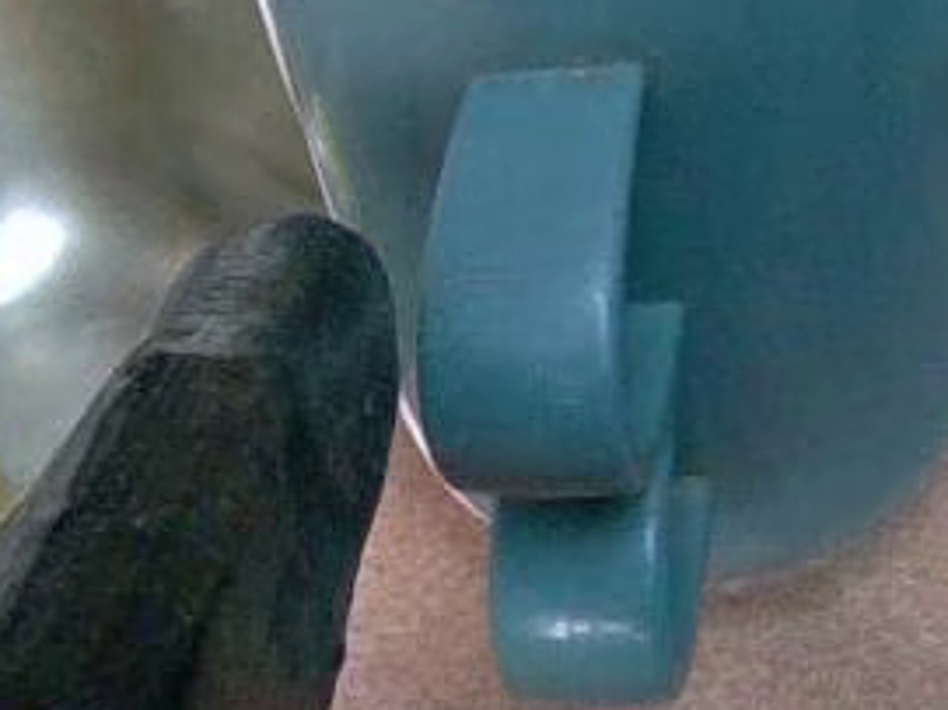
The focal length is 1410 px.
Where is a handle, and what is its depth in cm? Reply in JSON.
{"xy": [550, 372], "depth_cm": 10.8}
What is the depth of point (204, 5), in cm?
41.6
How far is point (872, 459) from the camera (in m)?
0.16
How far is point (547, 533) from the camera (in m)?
0.12
